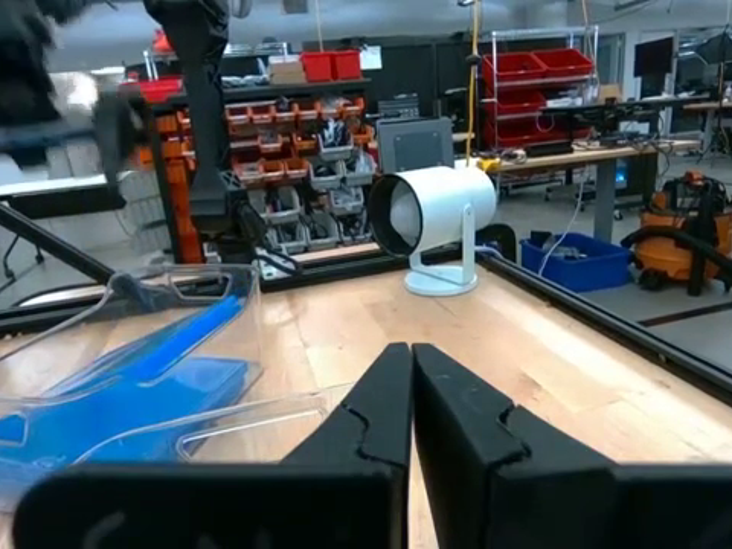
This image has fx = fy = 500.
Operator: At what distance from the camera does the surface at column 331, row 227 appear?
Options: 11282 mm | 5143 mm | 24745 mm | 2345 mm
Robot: 2345 mm
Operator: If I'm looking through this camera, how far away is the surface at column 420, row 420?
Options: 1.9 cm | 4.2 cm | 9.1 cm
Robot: 9.1 cm
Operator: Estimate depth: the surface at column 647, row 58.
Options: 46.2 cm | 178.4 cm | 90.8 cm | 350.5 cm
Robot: 350.5 cm
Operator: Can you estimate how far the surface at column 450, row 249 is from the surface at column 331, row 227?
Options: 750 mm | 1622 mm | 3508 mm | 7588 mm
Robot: 1622 mm
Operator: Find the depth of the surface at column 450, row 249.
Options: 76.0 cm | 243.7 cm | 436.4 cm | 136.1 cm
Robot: 76.0 cm
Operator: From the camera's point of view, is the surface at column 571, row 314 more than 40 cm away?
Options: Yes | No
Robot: Yes
